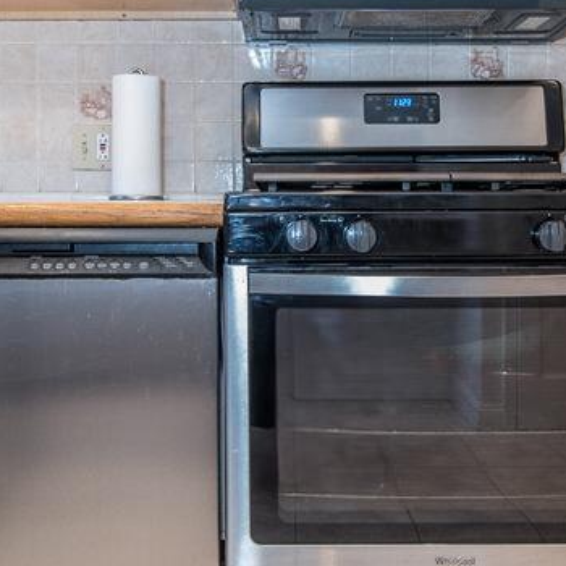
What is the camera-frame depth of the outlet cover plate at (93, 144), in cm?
214.1
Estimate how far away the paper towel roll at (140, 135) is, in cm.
197.7
